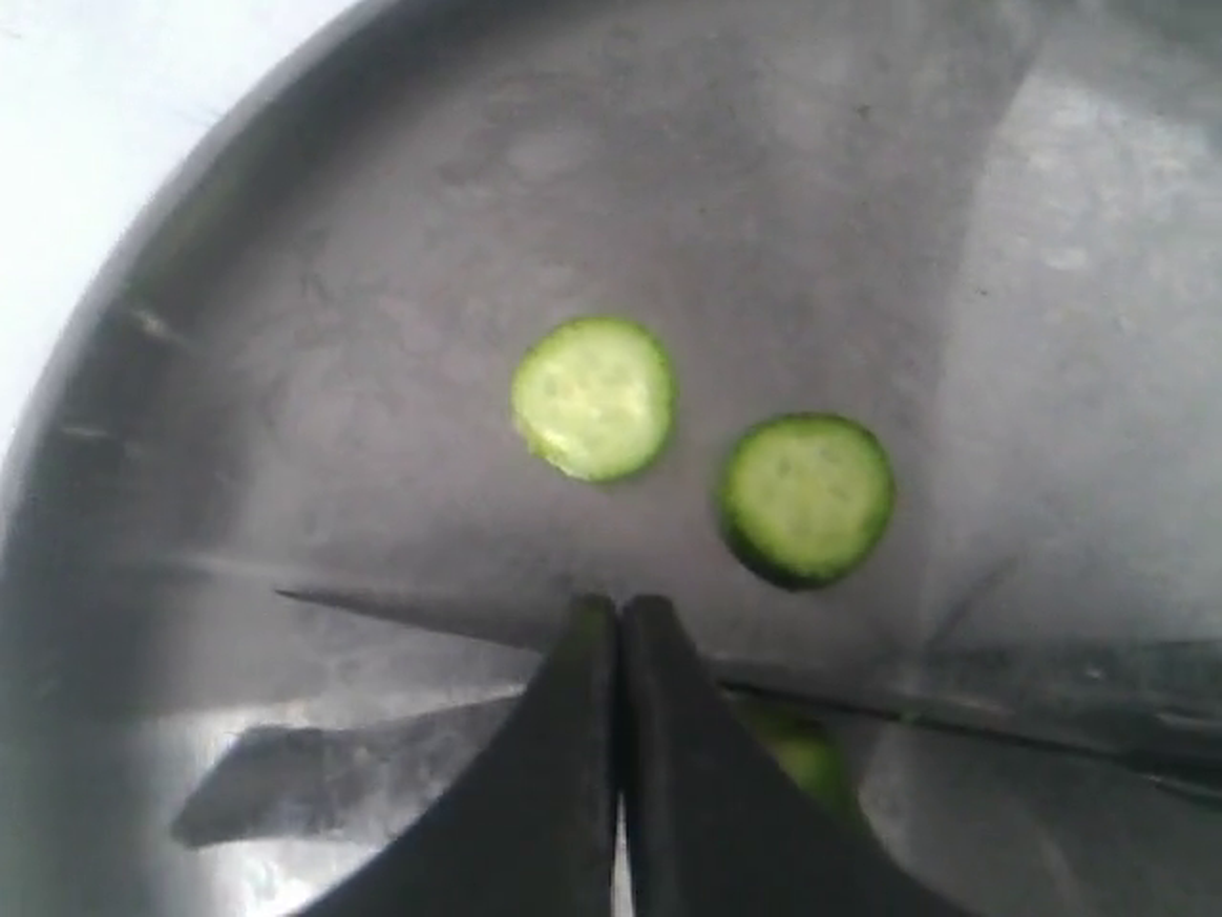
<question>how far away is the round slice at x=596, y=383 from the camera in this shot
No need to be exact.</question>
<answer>Depth: 14 cm.</answer>
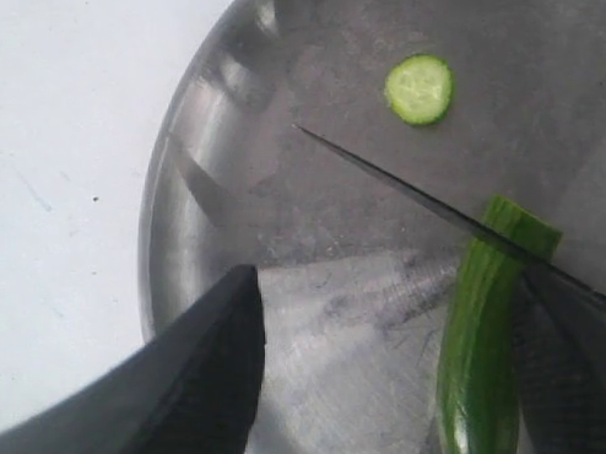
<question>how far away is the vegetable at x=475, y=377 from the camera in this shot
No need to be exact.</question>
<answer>Depth: 17 cm.</answer>
